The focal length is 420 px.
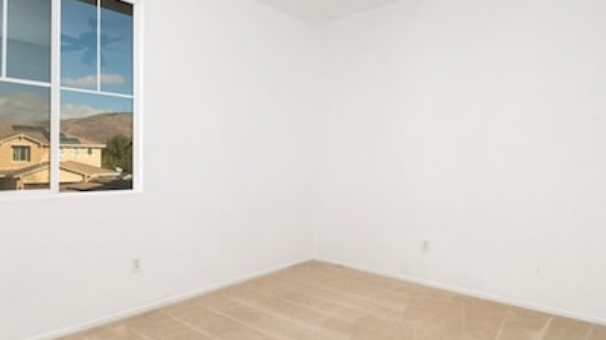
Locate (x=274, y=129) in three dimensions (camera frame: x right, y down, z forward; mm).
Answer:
(-328, -435, 4455)

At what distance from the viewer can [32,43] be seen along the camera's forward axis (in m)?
2.67

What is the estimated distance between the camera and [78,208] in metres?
2.80

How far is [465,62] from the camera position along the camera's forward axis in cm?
387

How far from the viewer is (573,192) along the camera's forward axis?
338cm

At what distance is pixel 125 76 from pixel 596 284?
392cm

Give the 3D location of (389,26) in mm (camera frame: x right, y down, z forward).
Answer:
(871, -1479, 4337)

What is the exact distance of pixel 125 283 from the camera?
3057 mm

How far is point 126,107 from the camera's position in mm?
3197

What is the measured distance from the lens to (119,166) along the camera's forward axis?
3.18 meters

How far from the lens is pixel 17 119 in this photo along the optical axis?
2.60 meters

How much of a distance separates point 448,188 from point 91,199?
307 centimetres

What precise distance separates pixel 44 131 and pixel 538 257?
3.89 m

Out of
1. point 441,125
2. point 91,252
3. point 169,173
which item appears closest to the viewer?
point 91,252

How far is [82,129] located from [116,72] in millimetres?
530

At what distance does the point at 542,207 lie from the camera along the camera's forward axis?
3512mm

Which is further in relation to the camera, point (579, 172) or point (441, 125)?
point (441, 125)

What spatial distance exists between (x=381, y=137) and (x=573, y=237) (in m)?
1.84

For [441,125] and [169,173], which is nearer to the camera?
[169,173]

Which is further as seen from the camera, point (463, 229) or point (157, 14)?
point (463, 229)

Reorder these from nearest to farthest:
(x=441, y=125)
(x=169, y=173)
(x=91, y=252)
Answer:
(x=91, y=252), (x=169, y=173), (x=441, y=125)

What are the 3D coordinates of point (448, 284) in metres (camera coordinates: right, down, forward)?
(1.32, 1.05, 3.95)

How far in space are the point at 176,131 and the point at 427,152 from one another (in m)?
2.36
